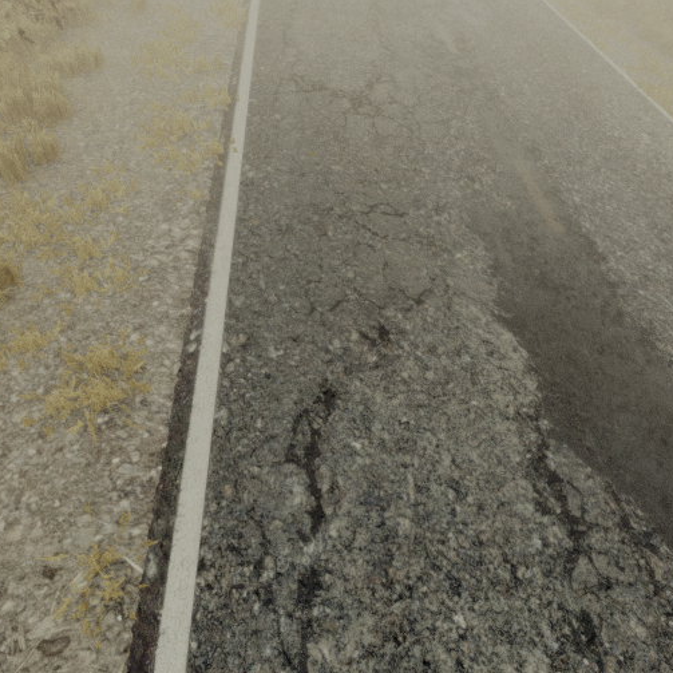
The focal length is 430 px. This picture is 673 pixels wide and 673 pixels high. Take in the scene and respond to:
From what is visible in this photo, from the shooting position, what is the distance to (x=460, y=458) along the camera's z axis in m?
3.08

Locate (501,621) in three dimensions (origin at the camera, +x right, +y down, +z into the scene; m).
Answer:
(0.94, 1.65, 2.46)

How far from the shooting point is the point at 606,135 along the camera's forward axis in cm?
701

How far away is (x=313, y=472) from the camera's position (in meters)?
2.85

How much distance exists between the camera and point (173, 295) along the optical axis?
385 centimetres

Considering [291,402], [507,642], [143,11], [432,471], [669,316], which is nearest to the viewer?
[507,642]

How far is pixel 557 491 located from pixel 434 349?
136cm

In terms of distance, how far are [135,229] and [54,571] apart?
3240 millimetres

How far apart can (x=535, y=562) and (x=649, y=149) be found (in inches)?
272

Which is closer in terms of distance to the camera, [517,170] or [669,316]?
[669,316]

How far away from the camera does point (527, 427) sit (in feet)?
10.9

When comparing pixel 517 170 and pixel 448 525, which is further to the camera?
pixel 517 170

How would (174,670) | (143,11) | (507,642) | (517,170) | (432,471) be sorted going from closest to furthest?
1. (174,670)
2. (507,642)
3. (432,471)
4. (517,170)
5. (143,11)

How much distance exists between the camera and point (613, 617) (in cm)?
257

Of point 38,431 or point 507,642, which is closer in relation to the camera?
point 507,642

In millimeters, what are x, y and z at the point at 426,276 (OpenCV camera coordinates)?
(845, -565, 4258)

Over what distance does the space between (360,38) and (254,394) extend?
760cm

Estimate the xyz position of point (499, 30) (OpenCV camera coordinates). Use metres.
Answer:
(3.28, -6.23, 9.49)

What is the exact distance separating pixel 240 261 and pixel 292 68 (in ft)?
14.7

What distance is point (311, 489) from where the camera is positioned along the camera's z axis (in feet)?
9.12

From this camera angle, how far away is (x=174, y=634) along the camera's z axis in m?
2.17

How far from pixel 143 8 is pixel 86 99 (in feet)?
11.9

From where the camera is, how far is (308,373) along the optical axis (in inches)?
132
